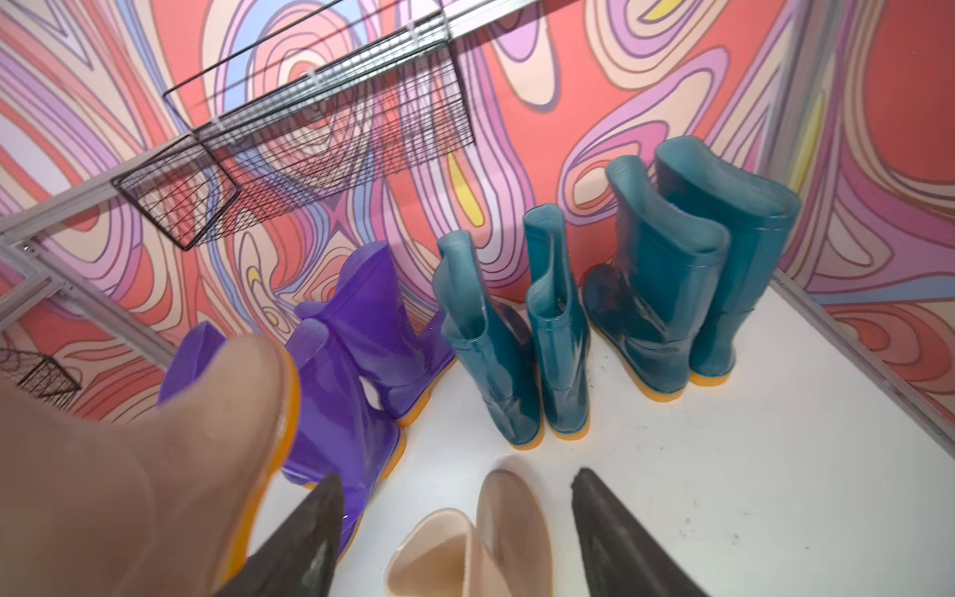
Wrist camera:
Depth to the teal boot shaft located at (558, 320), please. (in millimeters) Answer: About 280 mm from the camera.
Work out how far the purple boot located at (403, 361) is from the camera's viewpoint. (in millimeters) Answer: It's 511 mm away.
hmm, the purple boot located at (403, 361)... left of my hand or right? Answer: Left.
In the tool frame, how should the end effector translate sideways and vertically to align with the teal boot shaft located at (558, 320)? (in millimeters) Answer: Move 79 mm right and 52 mm down.
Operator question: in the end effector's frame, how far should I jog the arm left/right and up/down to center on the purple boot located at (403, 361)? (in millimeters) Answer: It's 92 mm left and 221 mm down in the gripper's frame.
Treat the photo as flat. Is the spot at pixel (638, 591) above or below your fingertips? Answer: The spot at pixel (638, 591) appears below the fingertips in the photo.
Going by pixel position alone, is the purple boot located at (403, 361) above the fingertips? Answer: Yes.
